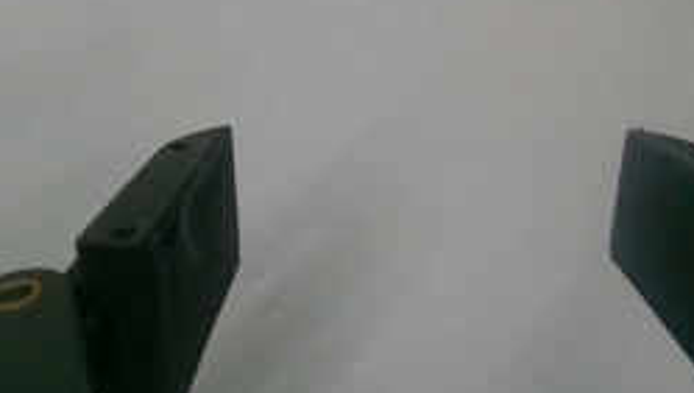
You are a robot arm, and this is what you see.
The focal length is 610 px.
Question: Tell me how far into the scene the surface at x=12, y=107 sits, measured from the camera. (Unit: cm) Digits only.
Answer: 15.7

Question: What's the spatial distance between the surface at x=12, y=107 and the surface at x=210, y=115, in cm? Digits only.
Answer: 5.0

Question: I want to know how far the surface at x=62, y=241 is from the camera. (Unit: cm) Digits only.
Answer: 14.5

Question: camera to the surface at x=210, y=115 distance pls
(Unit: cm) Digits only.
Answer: 16.9

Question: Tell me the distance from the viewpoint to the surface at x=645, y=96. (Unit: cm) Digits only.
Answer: 21.3

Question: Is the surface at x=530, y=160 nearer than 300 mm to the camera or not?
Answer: Yep

